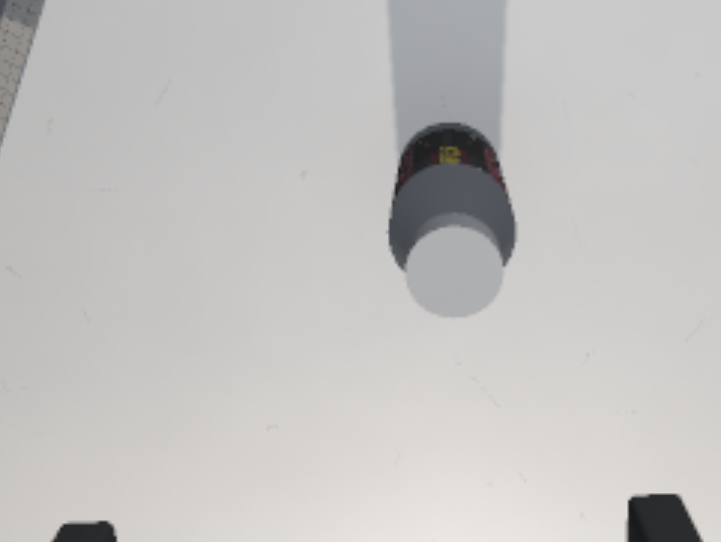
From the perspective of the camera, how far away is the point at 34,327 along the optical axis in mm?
412

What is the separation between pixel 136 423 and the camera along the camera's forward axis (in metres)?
0.43

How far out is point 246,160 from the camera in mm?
373

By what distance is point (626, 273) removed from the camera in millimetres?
377

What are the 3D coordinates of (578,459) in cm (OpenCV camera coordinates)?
(10.8, 9.3, 41.5)

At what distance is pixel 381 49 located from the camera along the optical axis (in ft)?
1.15

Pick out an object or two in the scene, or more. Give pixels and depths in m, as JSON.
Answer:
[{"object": "bottle", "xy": [450, 220], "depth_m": 0.257}]

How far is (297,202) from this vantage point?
37.8cm

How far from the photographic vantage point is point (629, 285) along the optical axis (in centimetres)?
37.9

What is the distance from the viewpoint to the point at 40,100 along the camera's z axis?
372 millimetres
